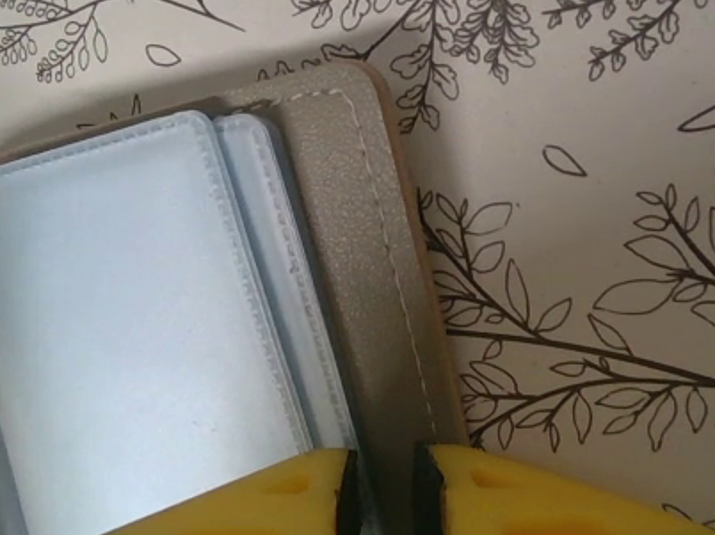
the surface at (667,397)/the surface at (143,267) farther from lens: The surface at (143,267)
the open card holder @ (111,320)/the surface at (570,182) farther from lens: The open card holder @ (111,320)
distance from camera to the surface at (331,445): 10 centimeters
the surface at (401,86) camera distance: 9 centimeters
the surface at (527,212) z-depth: 8 centimeters
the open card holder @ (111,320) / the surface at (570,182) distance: 7 centimeters
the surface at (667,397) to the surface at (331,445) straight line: 4 centimeters
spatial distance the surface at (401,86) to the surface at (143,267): 5 centimeters
